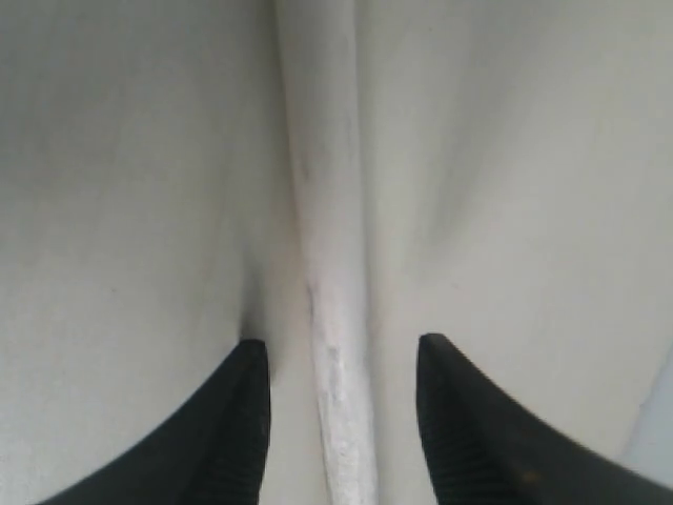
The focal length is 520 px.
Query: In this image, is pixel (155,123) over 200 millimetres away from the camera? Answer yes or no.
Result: No.
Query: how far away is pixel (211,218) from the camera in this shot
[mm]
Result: 108 millimetres.
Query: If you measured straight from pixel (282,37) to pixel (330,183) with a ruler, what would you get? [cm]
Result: 3.3 centimetres.
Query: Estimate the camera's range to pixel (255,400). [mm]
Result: 100 millimetres.
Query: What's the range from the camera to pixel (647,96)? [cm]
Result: 16.4 centimetres.
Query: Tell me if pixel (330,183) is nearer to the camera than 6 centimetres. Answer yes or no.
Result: No.
